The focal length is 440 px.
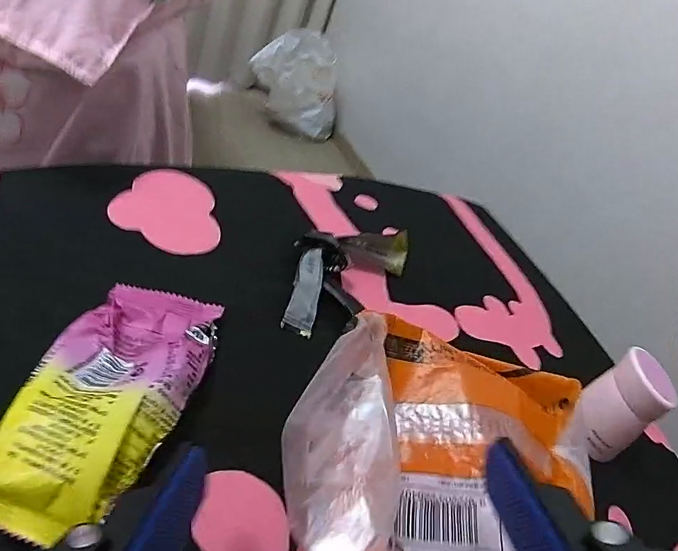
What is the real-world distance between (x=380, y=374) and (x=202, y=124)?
1.64 m

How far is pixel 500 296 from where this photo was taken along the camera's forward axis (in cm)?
33.6

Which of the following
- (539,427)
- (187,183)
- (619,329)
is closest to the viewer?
(539,427)

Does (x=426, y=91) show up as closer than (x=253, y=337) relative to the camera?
No

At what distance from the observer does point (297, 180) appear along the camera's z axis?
1.149 ft

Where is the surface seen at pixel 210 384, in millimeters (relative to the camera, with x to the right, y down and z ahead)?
(-57, 47, 181)

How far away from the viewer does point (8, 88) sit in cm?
23.7

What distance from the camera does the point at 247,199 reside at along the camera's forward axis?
30.2cm

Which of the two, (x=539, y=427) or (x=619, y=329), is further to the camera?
(x=619, y=329)

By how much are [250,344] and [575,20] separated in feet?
3.05

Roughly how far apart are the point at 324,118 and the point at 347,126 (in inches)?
3.88

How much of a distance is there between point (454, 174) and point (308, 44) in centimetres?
91.3

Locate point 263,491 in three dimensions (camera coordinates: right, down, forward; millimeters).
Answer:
(-30, 83, 152)

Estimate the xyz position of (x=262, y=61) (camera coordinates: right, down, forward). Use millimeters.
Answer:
(-293, -841, 1535)

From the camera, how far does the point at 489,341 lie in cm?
28.3

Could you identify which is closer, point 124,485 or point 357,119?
point 124,485

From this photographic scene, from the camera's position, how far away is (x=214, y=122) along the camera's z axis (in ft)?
5.24

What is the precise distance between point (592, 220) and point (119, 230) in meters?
0.78

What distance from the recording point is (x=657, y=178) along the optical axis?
58.6 centimetres

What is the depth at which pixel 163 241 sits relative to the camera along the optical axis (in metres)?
0.24

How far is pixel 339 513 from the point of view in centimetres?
9.9

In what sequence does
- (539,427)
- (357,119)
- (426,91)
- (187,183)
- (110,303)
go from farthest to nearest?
1. (357,119)
2. (426,91)
3. (187,183)
4. (110,303)
5. (539,427)

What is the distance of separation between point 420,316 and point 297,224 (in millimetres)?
105
